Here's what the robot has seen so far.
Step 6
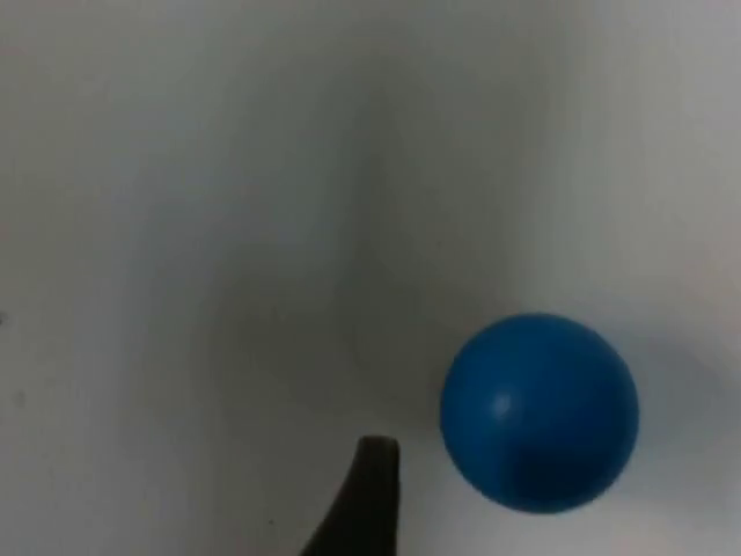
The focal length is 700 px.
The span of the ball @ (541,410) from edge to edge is 4.3cm.
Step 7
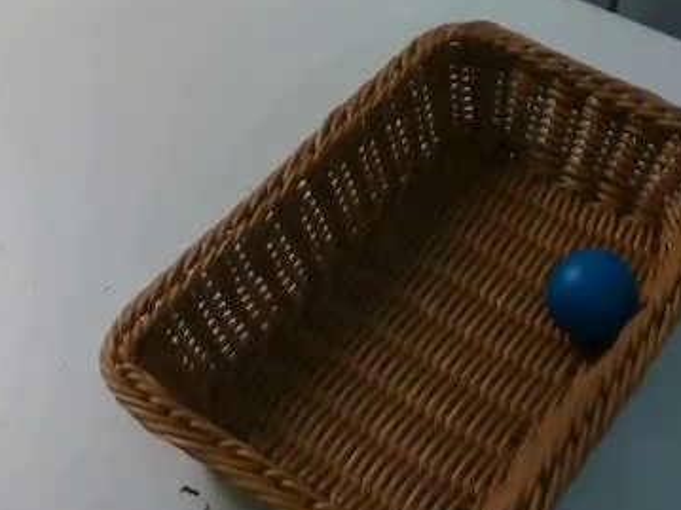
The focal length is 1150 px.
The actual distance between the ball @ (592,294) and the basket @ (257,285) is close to 15.5cm.
